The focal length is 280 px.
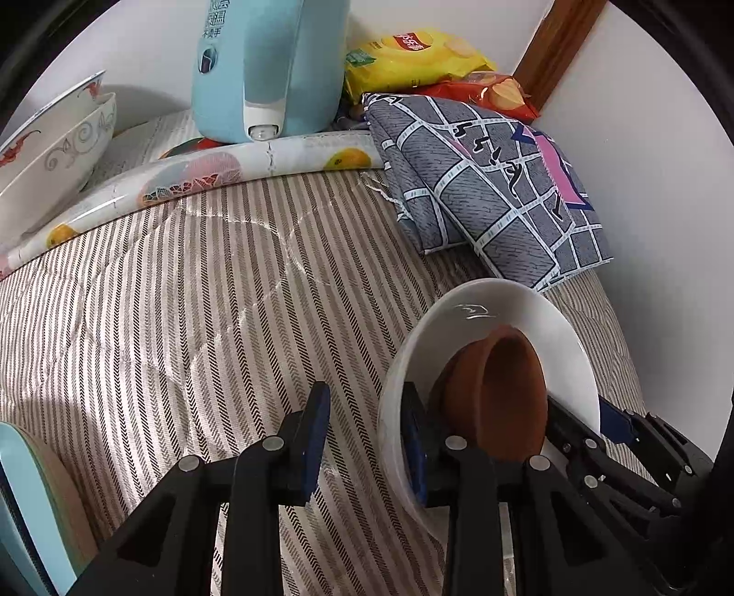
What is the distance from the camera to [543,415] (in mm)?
111

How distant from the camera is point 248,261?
0.522 ft

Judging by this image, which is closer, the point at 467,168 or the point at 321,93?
the point at 467,168

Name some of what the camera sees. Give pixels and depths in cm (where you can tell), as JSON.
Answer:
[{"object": "fruit-print mat", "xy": [191, 178], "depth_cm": 15.3}, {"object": "light blue kettle", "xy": [271, 68]}, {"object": "brown bowl", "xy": [508, 390], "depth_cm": 12.2}, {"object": "white bowl", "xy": [485, 303], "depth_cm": 12.6}]

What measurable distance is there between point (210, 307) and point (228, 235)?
0.172ft

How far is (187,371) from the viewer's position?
0.126 meters

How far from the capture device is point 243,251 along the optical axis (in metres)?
0.161

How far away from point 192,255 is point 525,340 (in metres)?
0.194

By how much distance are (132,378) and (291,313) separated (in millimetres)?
102

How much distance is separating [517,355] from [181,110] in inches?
16.36

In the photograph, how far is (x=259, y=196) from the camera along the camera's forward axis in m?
0.181

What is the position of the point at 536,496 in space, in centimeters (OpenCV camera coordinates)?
(4.5, 4.6, 5.2)

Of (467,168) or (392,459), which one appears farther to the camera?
(467,168)

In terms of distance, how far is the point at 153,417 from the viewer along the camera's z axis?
0.110 meters

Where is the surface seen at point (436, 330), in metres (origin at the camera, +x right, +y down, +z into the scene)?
(0.034, 0.006, 0.125)

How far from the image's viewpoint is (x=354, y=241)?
7.22 inches

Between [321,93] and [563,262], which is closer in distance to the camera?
[321,93]

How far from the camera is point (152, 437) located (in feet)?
0.348
